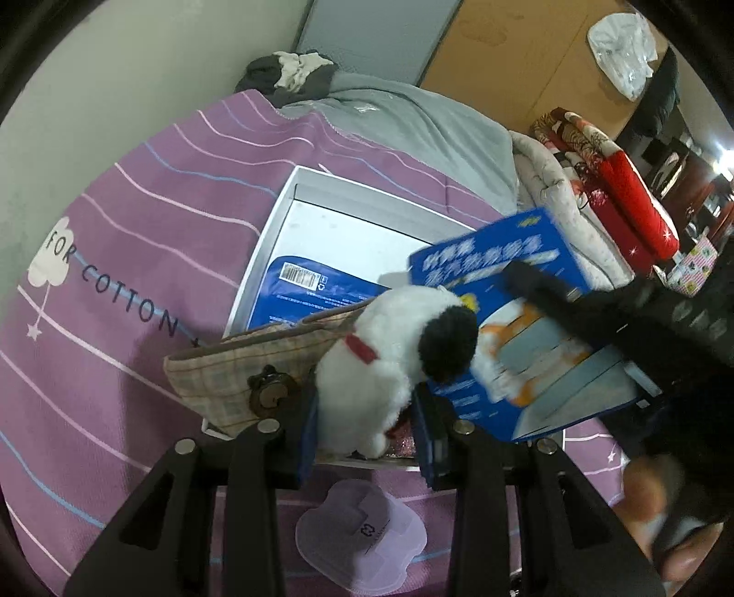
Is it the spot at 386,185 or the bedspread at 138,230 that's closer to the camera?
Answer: The bedspread at 138,230.
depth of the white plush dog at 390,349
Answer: 92 mm.
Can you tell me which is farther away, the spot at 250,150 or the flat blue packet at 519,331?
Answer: The spot at 250,150.
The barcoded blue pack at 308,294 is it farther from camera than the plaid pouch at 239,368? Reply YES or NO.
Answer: YES.
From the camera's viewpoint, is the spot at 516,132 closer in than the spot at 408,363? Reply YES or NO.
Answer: NO.
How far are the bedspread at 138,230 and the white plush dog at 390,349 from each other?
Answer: 187 mm.
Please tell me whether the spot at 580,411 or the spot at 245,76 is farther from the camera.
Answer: The spot at 245,76.
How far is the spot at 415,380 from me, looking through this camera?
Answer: 96 mm.
